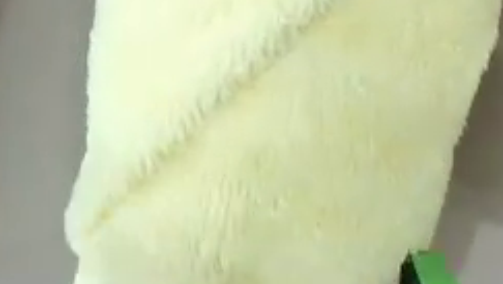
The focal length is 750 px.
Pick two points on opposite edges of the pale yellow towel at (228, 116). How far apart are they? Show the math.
Physical size: about 6.9 cm
Endpoints: (87, 96), (454, 148)
Apparent size = sqrt((454 - 87)^2 + (148 - 96)^2) = 371 px
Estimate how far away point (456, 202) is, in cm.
17.8
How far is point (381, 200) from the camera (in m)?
0.132
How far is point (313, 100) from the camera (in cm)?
12.0
